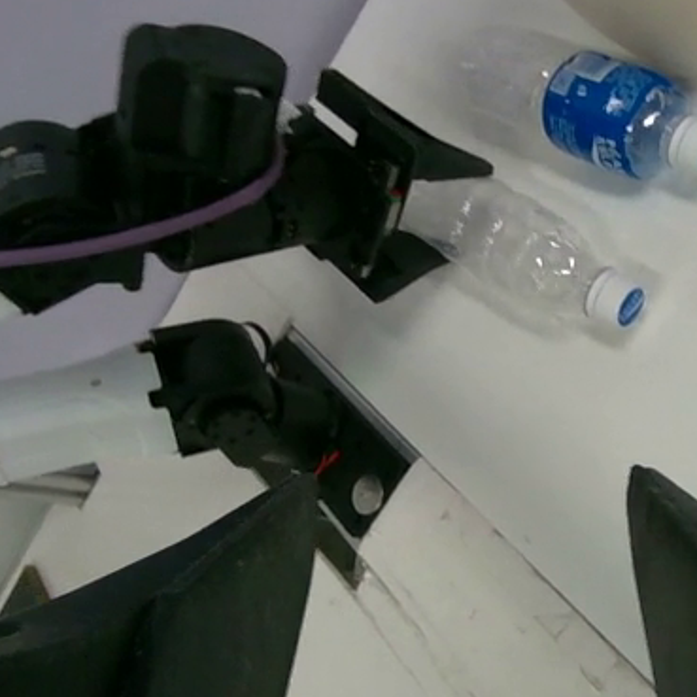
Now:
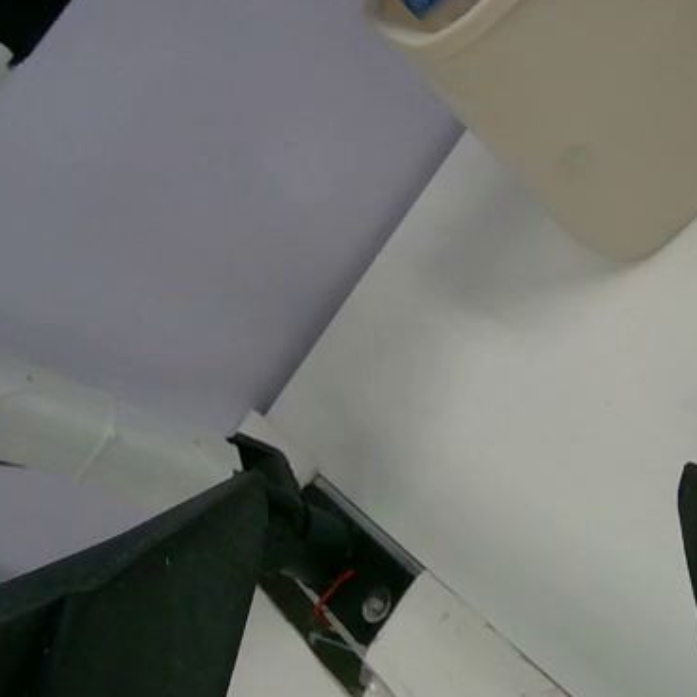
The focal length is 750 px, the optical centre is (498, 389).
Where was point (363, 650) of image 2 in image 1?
[356, 542]
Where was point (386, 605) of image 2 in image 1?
[378, 496]
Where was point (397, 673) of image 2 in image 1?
[395, 572]
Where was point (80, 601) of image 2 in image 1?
on the gripper
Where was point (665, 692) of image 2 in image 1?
out of view
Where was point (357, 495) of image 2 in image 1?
[340, 359]
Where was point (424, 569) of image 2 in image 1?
[419, 456]
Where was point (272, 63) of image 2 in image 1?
out of view
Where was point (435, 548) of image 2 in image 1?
[432, 434]
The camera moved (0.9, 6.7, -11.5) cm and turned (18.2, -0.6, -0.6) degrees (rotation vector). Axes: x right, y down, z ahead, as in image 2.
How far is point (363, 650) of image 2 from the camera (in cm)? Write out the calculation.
In image 1: (356, 542)
Lens distortion: small
Without the rotation = (356, 542) rotated by (-18.2, 0.6, 0.6) degrees = (343, 815)
Disparity in y = 815 - 650 = 165 px
Pixels from centre = 815 - 389 = 426 px
Depth = (focal length · move down - pixels from centre · move ahead) / disparity = (750 · 6.7 - 426 · (-11.5)) / 165 = (5025 - (-4899)) / 165 = 9924 / 165 = 60.1 cm
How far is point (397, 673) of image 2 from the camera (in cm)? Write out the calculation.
In image 1: (395, 572)
Lens distortion: small
Without the rotation = (395, 572) rotated by (-18.2, 0.6, 0.6) degrees = (385, 854)
Disparity in y = 854 - 673 = 181 px
Pixels from centre = 854 - 389 = 465 px
Depth = (focal length · move down - pixels from centre · move ahead) / disparity = (750 · 6.7 - 465 · (-11.5)) / 181 = (5025 - (-5347.5)) / 181 = 10372.5 / 181 = 57.3 cm
